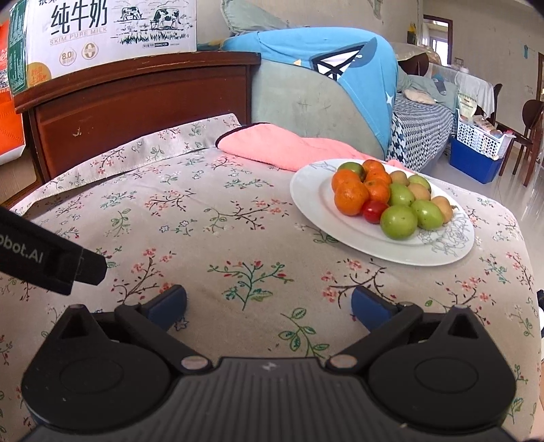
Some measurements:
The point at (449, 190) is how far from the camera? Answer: Roughly 30.9cm.
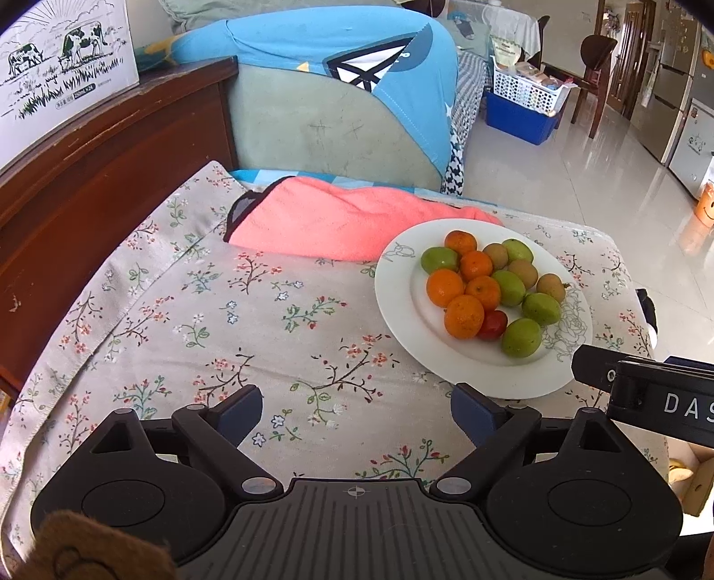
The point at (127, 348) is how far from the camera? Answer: Roughly 24.7cm.
